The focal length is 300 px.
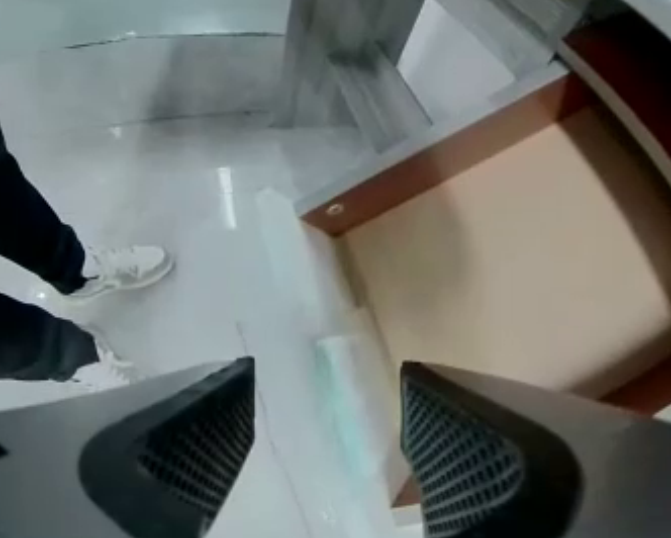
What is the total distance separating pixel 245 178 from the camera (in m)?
0.770

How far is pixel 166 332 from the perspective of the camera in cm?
58.5

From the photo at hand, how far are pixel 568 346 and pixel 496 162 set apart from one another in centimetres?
13.1

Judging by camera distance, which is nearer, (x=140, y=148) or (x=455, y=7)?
(x=455, y=7)

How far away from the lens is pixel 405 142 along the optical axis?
16.4cm

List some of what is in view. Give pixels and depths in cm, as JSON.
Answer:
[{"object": "drawer", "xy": [526, 239], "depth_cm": 18.2}]

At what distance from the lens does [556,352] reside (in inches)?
6.59

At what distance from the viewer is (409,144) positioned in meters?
0.164

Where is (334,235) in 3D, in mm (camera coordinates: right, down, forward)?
(-1, -25, 229)

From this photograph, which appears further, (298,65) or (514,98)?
(298,65)

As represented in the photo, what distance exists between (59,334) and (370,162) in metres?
0.575

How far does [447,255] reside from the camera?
0.203m

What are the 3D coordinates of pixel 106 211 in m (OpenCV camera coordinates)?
(-0.569, -0.125, 0.638)

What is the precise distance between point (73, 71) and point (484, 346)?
102.1 cm

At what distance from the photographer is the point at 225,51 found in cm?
65.2

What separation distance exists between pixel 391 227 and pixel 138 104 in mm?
894

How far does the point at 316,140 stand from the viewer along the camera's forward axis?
88.0cm

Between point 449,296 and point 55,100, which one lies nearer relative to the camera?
point 449,296
